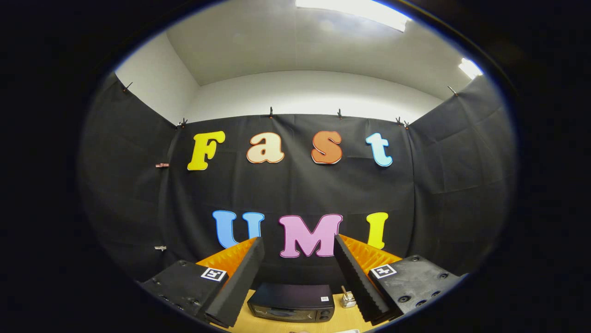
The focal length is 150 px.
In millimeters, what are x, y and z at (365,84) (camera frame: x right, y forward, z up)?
(1039, 1832, 1592)

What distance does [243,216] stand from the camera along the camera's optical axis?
783 millimetres

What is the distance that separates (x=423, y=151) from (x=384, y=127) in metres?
0.40

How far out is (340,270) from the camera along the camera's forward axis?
70.1 cm

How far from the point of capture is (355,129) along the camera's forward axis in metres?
1.02

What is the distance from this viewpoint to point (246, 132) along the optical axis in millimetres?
963

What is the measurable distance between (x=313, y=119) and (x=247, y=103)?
44.20 inches

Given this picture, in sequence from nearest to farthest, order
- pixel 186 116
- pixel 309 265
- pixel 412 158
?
pixel 309 265 → pixel 412 158 → pixel 186 116

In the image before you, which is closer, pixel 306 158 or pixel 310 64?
pixel 306 158

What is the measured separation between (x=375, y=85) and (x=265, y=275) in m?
2.99

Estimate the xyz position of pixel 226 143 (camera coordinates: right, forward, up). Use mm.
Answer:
(-498, 923, 228)

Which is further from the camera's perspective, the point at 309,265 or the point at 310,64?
the point at 310,64

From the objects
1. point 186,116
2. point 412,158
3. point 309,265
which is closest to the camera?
point 309,265

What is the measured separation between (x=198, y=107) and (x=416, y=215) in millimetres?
2838

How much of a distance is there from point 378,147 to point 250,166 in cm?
89.2

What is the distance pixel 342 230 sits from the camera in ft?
2.57

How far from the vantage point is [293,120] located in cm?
101.7

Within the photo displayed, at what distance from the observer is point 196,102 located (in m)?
1.67

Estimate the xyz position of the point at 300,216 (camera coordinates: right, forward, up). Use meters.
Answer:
(0.004, 0.803, -0.278)

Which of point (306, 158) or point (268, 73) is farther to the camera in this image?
point (268, 73)

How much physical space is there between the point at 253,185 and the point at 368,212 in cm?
70.8

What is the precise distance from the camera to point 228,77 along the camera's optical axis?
1787 mm

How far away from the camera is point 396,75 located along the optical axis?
1729 millimetres
